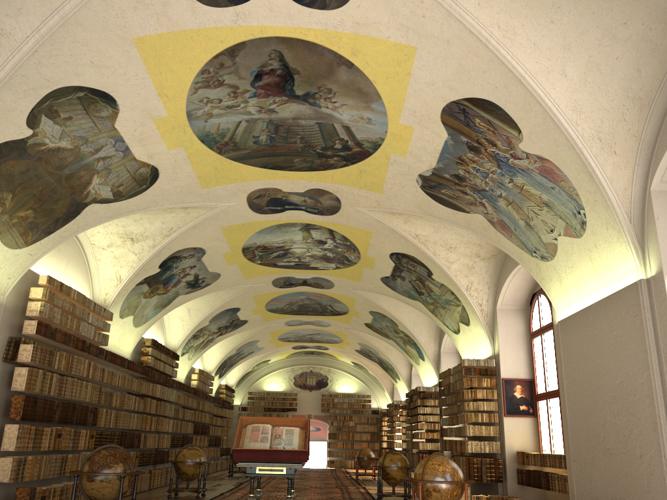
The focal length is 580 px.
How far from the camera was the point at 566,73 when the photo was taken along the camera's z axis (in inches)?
318

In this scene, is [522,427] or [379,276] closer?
[522,427]

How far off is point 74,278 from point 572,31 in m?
12.7

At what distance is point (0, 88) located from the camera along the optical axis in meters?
8.34

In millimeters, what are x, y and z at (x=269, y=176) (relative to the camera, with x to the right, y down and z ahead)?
(-1487, -1986, 13524)

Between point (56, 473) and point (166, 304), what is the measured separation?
7.41m

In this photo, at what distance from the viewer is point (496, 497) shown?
14295mm

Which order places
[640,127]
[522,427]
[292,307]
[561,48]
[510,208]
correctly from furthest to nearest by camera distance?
1. [292,307]
2. [522,427]
3. [510,208]
4. [640,127]
5. [561,48]

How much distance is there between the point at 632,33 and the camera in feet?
24.6

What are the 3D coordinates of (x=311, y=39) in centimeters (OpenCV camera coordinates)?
(-35, -342, 890)

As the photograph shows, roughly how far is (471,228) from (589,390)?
435 cm

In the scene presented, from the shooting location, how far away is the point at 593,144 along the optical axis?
8524mm

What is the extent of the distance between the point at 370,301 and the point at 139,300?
364 inches

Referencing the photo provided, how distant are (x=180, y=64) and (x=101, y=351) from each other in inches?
345

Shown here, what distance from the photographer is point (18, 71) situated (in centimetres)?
827

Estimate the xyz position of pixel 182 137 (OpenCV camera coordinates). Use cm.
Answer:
(-296, -244, 1133)

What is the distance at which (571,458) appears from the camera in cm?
1075

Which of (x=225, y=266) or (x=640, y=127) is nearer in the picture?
(x=640, y=127)

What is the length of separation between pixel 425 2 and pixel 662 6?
288cm

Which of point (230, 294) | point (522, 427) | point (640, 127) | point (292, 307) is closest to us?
point (640, 127)

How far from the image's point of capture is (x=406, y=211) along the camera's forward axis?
46.0ft

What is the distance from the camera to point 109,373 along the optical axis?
1573 cm

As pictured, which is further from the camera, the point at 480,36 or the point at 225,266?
the point at 225,266
